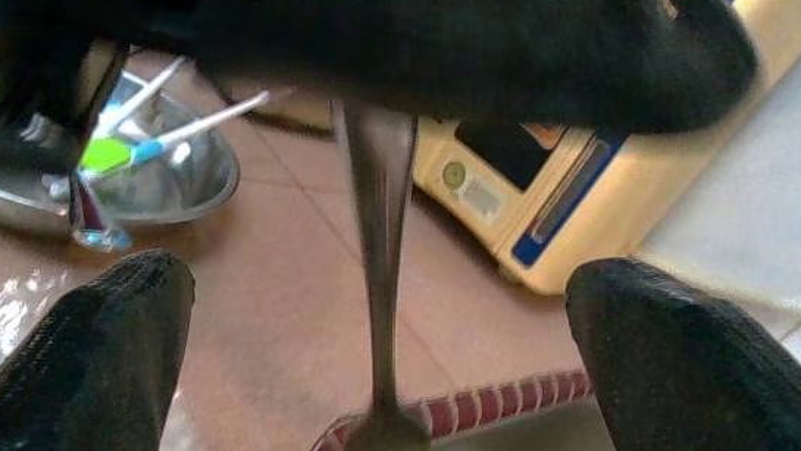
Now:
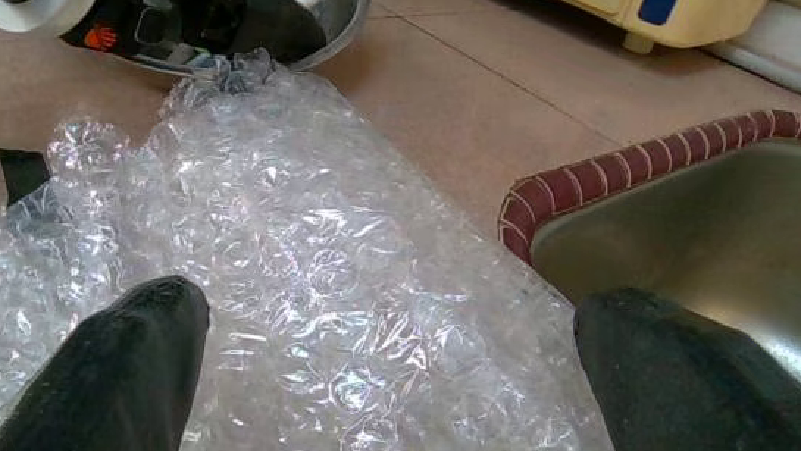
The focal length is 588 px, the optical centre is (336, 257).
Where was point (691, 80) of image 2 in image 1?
[546, 320]
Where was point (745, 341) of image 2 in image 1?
on the gripper
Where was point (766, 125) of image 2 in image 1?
hidden
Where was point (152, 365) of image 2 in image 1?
on the gripper
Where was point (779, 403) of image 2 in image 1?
on the gripper
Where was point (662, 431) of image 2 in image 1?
on the gripper
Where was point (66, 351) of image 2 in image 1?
on the gripper
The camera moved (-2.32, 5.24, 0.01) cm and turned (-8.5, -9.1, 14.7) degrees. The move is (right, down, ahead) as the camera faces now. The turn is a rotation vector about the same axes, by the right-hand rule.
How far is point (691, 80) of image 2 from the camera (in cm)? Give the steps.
Match in image 1: (546, 320)
Lens distortion: small
With the camera's turn undone = (546, 320) rotated by (8.5, 9.1, -14.7) degrees = (657, 163)
Disparity in y = 163 − 80 = 83 px
Pixels from centre = 163 − 257 = -94 px
Depth = (focal length × move down − pixels from centre × move ahead) / disparity = (588 × 5.24 − (-94) × 0.01) / 83 = (3081.12 − (-0.94)) / 83 = 3082.06 / 83 = 37.1 cm
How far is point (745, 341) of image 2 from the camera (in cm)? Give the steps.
Match in image 1: it moves with the camera, so can't triangulate
Depth ≈ 7.0 cm
